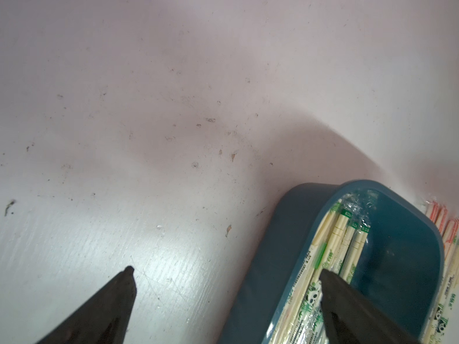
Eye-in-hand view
If I wanted my jaws lined up with the teal storage box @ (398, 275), how far would I slide sideways?
Answer:
right: 19.3 cm
Does the TCP fall short of the teal storage box after 18 cm along its heading? Return a boolean.
Answer:
false
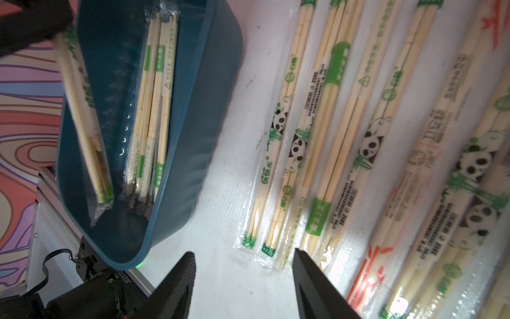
If I wanted my jaws lined up with the teal storage box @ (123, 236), how far would I slide sideways?
Answer:
left: 12.8 cm
Does the TCP fall short of the teal storage box after 3 cm along its heading? Return a boolean.
Answer:
true
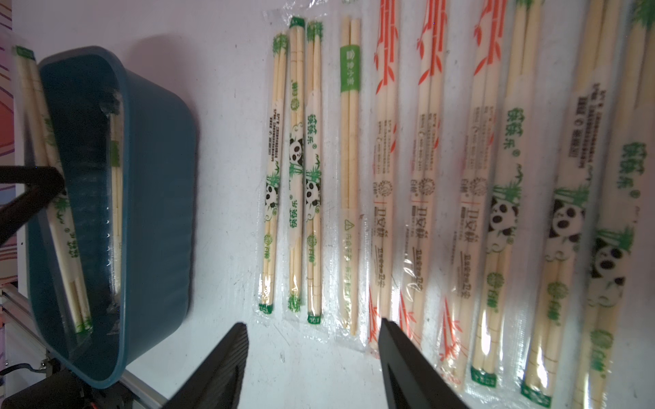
If I wanted my jaws lined up with the teal storage box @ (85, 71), how far would I slide sideways?
Answer:
left: 19.7 cm
Does the TCP fall short of the teal storage box after 20 cm along its heading? Return a boolean.
Answer:
false
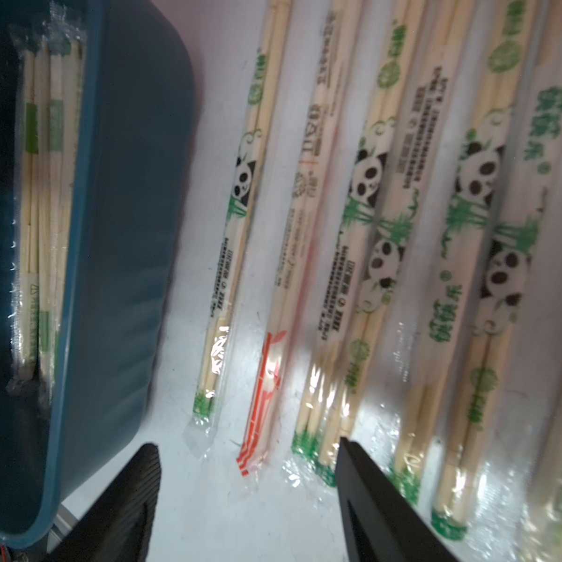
If I wanted my jaws lined up with the teal storage box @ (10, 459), how far would I slide sideways?
Answer:
left: 14.0 cm
Does the TCP fall short of the teal storage box after 9 cm along its heading? Return a boolean.
Answer:
false
